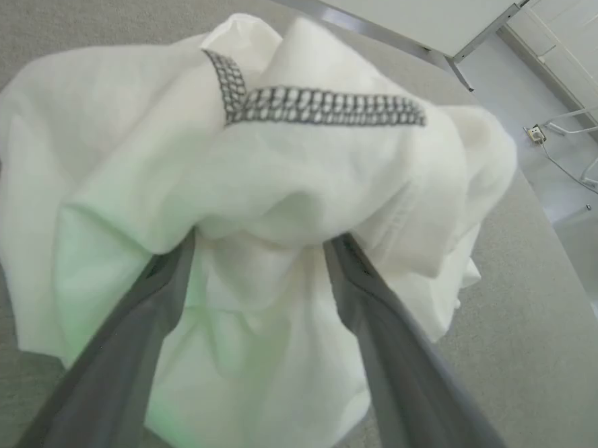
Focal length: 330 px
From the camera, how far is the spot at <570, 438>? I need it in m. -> Roughly 0.295 m from the viewpoint.
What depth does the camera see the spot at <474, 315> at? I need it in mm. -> The camera is 266 mm from the spot at <474, 315>.
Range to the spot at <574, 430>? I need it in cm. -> Somewhere near 30.3 cm.
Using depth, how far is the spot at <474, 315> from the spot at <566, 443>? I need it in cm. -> Roughly 13.9 cm.
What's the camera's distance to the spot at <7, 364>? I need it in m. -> Somewhere near 0.094 m.
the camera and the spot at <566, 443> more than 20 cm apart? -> Yep
